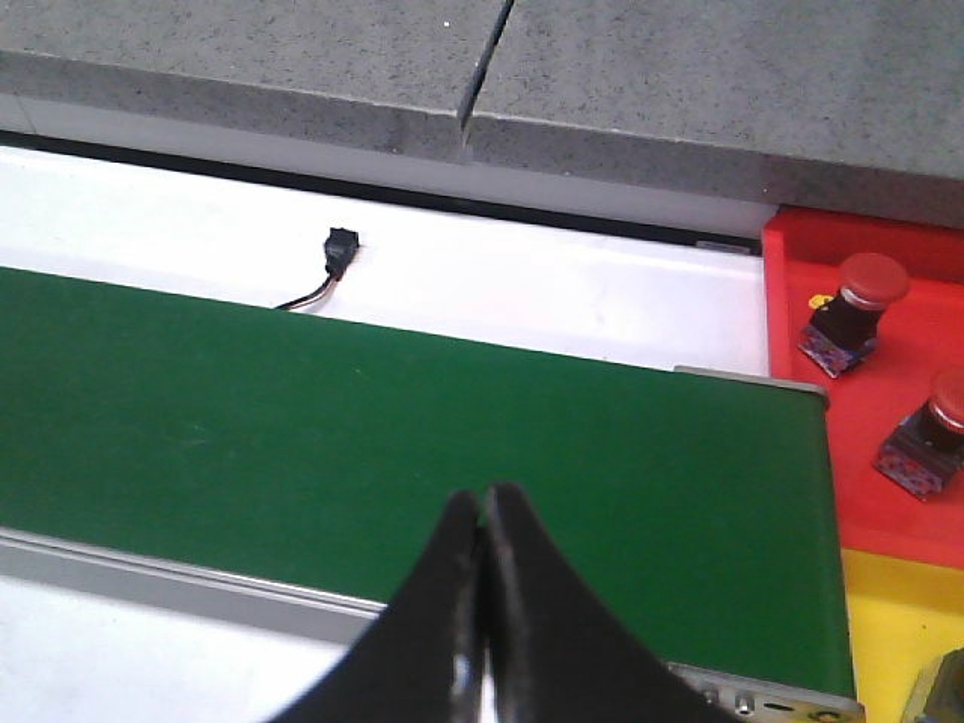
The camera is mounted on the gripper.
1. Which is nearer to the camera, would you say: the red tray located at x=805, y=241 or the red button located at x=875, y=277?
The red button
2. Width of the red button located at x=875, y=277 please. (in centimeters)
About 3.6 centimeters
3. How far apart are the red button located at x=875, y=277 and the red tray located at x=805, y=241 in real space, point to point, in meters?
About 0.102 meters
